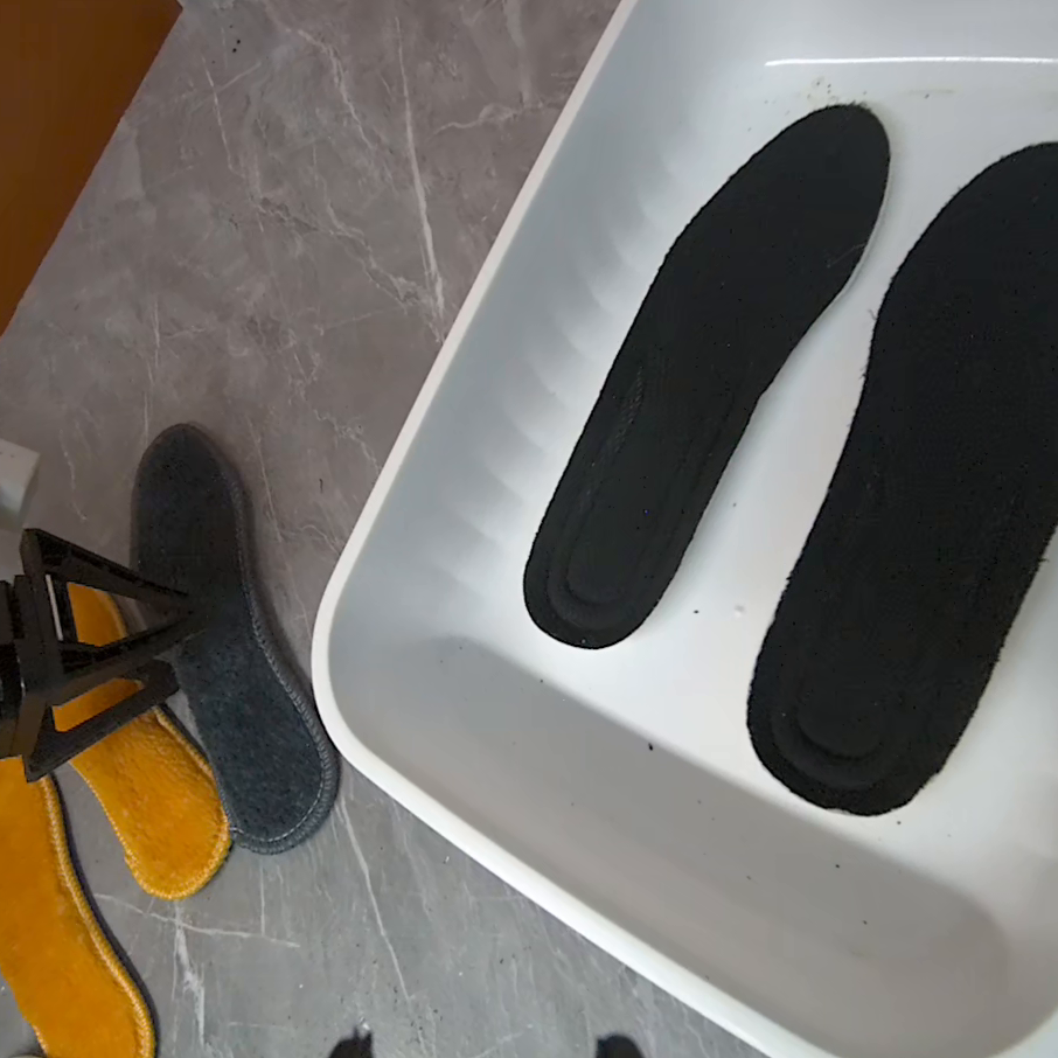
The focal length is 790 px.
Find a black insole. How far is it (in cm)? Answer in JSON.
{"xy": [766, 252], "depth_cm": 32.1}
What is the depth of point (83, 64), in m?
0.612
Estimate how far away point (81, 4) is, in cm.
60.1
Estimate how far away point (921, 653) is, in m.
0.256
